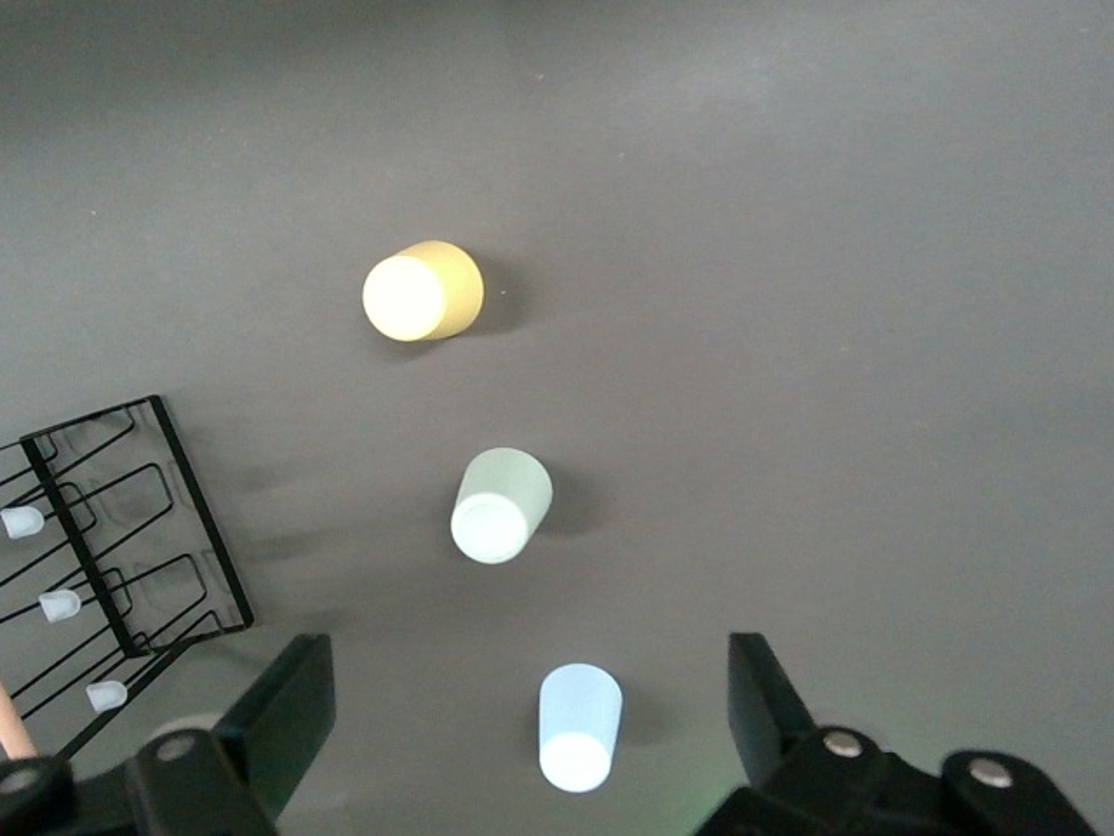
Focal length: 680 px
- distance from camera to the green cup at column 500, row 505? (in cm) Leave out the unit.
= 48.5
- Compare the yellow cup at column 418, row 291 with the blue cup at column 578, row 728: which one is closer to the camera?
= yellow cup
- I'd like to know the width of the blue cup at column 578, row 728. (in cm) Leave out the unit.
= 6.8
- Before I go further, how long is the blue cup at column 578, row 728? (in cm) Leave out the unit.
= 10.6
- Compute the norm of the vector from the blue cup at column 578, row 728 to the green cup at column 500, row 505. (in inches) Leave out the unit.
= 8.0
